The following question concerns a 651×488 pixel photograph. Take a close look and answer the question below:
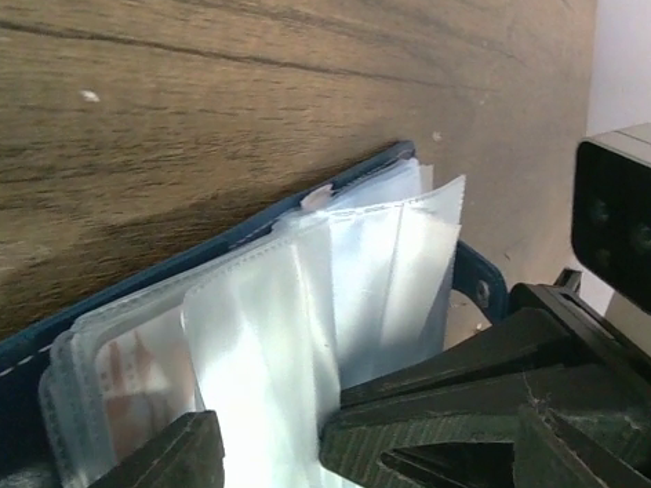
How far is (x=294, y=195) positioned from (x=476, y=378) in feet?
0.239

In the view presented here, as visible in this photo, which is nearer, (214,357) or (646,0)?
(214,357)

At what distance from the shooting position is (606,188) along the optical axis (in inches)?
5.63

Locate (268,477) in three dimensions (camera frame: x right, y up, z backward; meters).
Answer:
(-0.013, -0.053, -0.124)

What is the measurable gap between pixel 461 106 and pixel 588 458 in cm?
19.3

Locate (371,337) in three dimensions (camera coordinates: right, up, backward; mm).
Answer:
(13, -26, -151)

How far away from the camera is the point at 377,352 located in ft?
0.503

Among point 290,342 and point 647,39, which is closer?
point 290,342

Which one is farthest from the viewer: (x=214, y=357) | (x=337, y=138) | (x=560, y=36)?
(x=560, y=36)

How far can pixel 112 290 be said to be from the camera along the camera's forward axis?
9.4 centimetres

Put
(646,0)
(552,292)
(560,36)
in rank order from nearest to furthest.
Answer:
(552,292), (560,36), (646,0)

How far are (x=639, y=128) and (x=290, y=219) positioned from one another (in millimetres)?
103

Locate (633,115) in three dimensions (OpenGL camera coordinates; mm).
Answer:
(366, 153, -613)

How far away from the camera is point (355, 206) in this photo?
0.142m

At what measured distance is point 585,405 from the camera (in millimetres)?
131

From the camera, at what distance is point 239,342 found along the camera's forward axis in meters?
0.109

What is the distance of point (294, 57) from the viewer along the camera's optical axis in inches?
5.19

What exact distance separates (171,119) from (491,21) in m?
0.212

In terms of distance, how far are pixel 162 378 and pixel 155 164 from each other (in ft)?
0.125

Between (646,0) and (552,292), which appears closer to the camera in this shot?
(552,292)

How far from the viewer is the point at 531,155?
373mm

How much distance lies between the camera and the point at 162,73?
0.100 m

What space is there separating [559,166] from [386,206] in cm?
38.8
